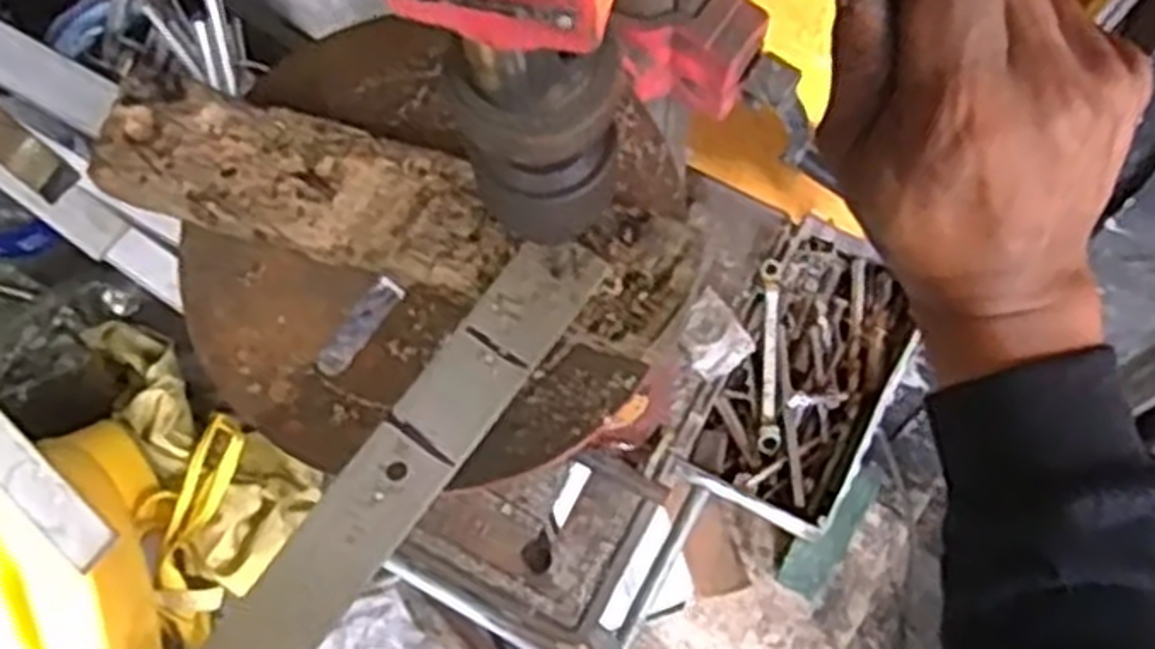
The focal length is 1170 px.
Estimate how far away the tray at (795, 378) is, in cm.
98.8
